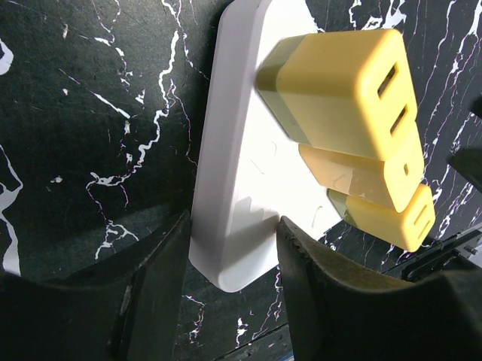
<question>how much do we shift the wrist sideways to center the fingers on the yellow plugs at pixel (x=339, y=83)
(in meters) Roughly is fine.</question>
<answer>0.03 m to the right</answer>
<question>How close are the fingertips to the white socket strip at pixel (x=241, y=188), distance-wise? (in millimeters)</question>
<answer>29 mm</answer>
